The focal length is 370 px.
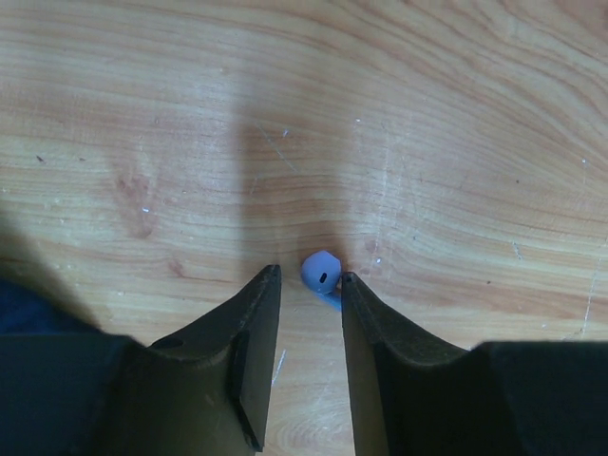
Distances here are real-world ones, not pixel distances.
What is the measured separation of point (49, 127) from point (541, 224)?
0.610ft

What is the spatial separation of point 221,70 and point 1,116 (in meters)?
0.075

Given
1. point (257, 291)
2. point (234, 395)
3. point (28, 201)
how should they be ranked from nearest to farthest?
point (234, 395)
point (257, 291)
point (28, 201)

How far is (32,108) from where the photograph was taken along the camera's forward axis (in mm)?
121

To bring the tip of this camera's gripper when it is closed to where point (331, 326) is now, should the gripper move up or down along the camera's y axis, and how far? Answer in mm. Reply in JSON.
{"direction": "down", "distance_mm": 23}

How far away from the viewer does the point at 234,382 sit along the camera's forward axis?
0.226 feet

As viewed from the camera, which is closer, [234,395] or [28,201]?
[234,395]

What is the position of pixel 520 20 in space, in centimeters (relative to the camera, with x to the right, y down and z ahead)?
(6.8, -6.8, 11.8)

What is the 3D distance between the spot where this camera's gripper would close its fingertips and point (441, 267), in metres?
0.056

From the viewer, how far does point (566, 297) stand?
16.4 centimetres

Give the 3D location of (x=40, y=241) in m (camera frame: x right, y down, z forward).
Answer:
(-0.103, 0.004, 0.140)

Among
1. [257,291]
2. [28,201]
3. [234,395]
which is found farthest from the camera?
[28,201]

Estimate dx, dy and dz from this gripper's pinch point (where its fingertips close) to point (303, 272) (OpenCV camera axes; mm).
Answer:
(-2, -2, 0)

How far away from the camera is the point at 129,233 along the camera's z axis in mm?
141

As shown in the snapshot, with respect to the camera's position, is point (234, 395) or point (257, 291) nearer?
point (234, 395)

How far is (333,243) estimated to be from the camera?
14.7 centimetres

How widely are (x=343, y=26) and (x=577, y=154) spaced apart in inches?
3.89

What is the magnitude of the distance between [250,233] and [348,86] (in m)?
0.064

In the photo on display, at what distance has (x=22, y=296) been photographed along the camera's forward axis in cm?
13.5

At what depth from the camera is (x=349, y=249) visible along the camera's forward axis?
5.86 inches

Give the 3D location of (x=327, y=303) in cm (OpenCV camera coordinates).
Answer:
(0.7, 3.1, 15.9)

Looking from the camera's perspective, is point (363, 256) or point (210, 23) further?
point (363, 256)

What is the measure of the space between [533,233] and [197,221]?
0.134 meters

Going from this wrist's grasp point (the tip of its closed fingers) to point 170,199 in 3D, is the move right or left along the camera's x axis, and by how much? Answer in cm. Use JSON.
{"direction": "left", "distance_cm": 5.1}

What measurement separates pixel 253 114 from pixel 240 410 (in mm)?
92

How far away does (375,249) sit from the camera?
0.490ft

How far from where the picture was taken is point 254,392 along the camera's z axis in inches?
3.46
